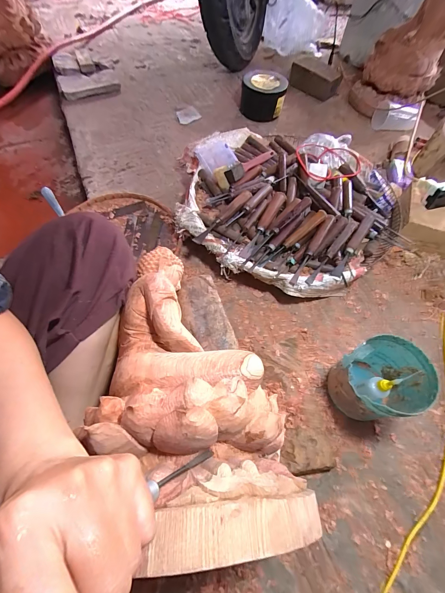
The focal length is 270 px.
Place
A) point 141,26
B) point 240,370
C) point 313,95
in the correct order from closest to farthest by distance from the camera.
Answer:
point 240,370 → point 313,95 → point 141,26

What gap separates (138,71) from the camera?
3.711 feet

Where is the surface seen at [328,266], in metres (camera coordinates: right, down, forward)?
(0.218, -0.061, 0.553)

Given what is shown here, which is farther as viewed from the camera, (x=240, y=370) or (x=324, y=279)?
(x=324, y=279)

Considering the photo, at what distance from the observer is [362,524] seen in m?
0.385

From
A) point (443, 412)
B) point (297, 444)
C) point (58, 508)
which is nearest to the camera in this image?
point (58, 508)

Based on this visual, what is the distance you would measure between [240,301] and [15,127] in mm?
1107

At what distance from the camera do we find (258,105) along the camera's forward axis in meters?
0.891

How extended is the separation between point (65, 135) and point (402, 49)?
116.8cm

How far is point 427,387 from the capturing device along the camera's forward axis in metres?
0.384

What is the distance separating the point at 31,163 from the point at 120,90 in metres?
0.467

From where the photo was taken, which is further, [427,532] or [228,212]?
[228,212]

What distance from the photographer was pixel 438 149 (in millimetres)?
715

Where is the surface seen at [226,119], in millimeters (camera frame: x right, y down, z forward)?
(15, -604, 915)

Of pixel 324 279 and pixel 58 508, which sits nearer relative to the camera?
pixel 58 508

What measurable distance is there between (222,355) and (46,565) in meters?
0.207

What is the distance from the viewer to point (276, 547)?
186 millimetres

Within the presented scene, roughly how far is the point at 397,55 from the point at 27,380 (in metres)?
1.309

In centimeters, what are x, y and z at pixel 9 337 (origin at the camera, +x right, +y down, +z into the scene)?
(-20.3, 3.9, 25.6)

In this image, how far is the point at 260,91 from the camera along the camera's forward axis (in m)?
0.871

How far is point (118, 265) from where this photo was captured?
1.161 ft

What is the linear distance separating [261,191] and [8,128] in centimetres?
102.3

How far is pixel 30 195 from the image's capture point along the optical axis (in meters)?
0.780
